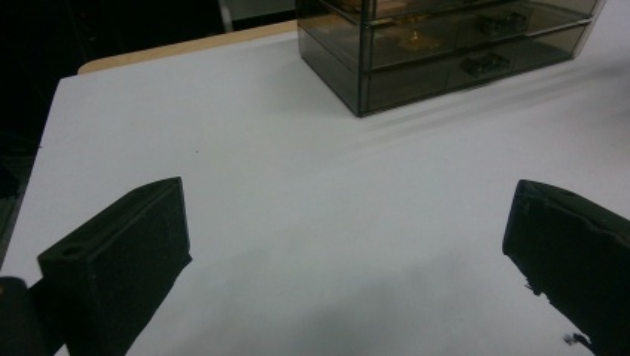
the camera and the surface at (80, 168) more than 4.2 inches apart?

Yes.

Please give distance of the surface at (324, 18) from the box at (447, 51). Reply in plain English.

approx 3.8 inches

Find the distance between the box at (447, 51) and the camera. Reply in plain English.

The depth is 9.5 inches.

